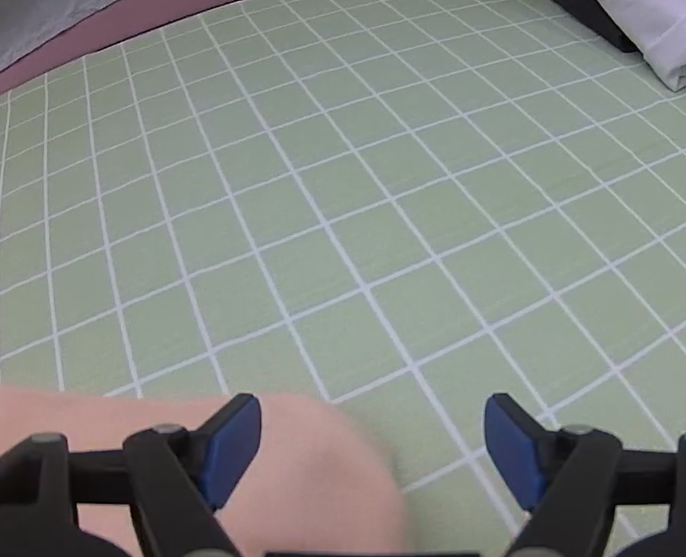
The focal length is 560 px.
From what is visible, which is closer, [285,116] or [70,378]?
[70,378]

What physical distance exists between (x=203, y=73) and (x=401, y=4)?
181 millimetres

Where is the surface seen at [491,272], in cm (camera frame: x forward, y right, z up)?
(25.3, 6.9, 0.2)

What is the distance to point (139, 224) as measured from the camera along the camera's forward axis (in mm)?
294

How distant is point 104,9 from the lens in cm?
43.3

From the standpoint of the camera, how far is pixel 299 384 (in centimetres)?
22.7

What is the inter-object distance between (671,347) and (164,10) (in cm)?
48.0

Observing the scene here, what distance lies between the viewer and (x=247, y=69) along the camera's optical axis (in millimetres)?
387

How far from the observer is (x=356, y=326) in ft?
0.79

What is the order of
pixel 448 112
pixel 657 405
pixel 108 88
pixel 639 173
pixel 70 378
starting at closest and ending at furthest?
1. pixel 657 405
2. pixel 70 378
3. pixel 639 173
4. pixel 448 112
5. pixel 108 88

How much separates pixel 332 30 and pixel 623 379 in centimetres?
34.0

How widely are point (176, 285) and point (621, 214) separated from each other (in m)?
0.23

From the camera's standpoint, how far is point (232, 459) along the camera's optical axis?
0.346ft

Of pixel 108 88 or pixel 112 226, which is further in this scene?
pixel 108 88

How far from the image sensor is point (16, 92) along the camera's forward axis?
41.3cm

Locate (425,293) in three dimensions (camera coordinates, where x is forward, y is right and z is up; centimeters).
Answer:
(25.0, 3.7, -0.7)

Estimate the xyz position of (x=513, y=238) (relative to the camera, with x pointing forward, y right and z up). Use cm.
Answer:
(26.5, 8.4, 2.0)

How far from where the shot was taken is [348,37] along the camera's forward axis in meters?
0.40

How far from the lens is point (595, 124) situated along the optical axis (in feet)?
1.03

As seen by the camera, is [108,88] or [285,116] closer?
[285,116]

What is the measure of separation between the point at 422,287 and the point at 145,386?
13.2cm

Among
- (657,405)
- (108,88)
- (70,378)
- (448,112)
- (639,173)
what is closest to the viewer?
(657,405)

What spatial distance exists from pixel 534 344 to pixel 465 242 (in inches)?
2.50
